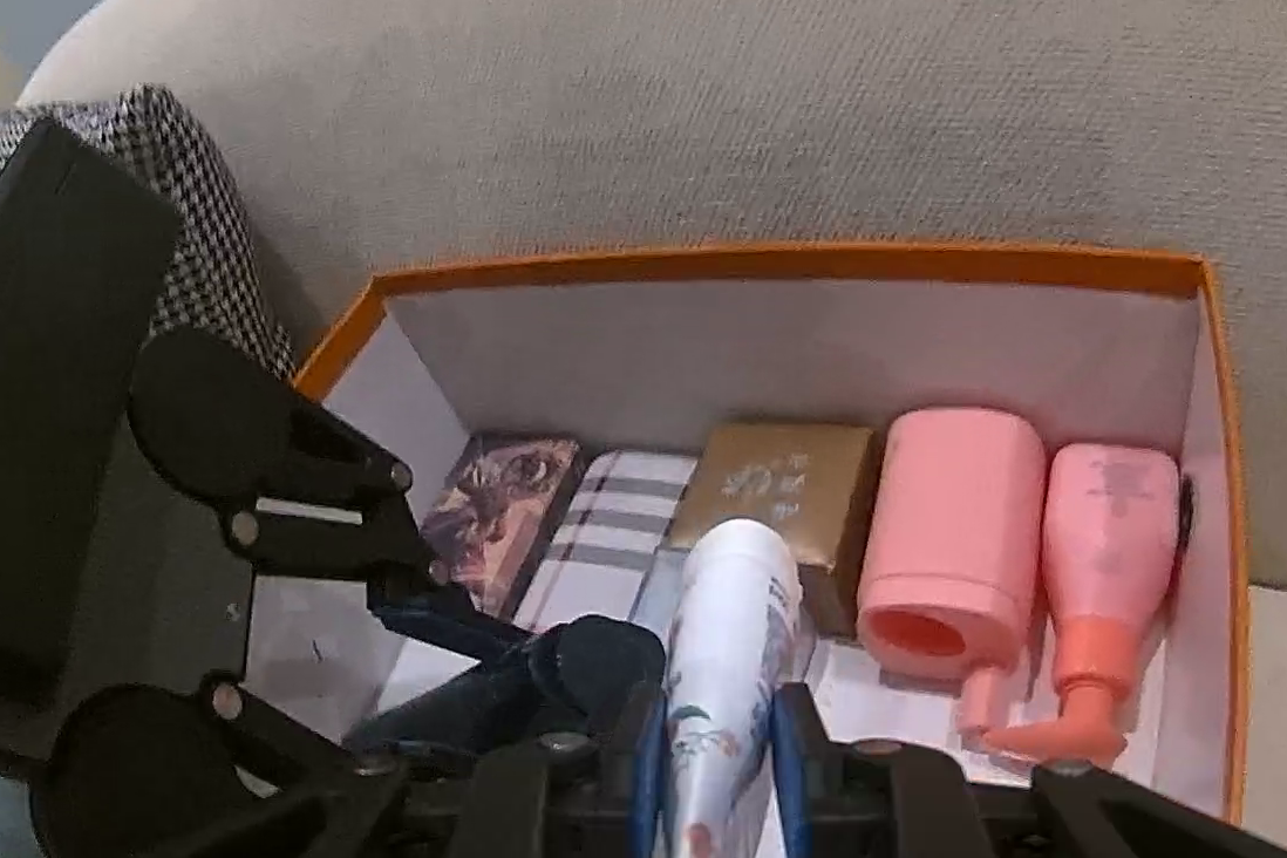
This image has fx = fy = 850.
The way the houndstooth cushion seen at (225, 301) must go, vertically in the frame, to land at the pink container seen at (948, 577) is down.
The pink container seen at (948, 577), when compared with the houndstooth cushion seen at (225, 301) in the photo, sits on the right.
